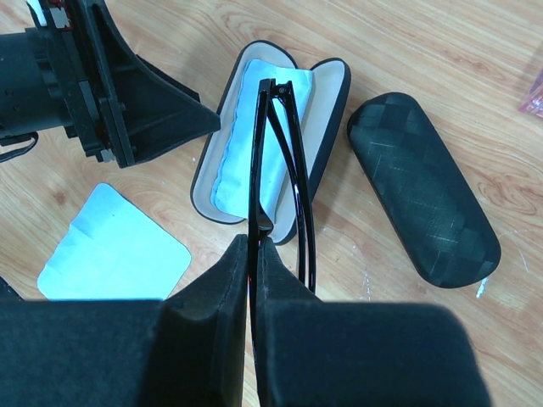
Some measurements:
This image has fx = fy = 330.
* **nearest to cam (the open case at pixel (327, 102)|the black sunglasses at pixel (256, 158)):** The black sunglasses
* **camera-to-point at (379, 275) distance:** 281 mm
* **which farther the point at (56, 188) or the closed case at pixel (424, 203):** The point at (56, 188)
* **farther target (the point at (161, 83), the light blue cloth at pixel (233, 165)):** The light blue cloth at pixel (233, 165)
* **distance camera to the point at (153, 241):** 330 mm
